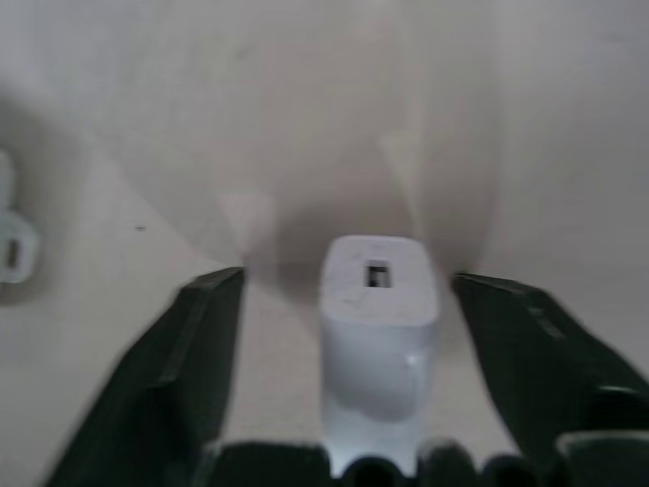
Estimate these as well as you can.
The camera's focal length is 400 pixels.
<question>How far would I have to move to get from pixel x=370, y=78 to the white charger seen at x=379, y=303 in a straight line?</question>
<answer>~0.051 m.</answer>
<question>Which is nearer in depth, pixel x=205, y=178 or the white charger seen at x=379, y=303?</question>
<answer>The white charger seen at x=379, y=303.</answer>
<question>Which is the closer of the two, pixel x=355, y=64 or pixel x=137, y=247?</question>
<answer>Pixel x=355, y=64.</answer>
<question>Give me the range from the camera to pixel x=142, y=263.</question>
<answer>~0.117 m.</answer>
<question>Camera distance of pixel x=364, y=225?</question>
<answer>~0.105 m.</answer>
<question>How far is pixel x=381, y=220 from where the picture was taken?</question>
<answer>~0.104 m.</answer>
<question>What's the distance from my viewpoint to pixel x=370, y=78?</question>
<answer>~0.091 m.</answer>
<question>how far pixel x=355, y=64 from pixel x=142, y=263</question>
<answer>~0.080 m.</answer>
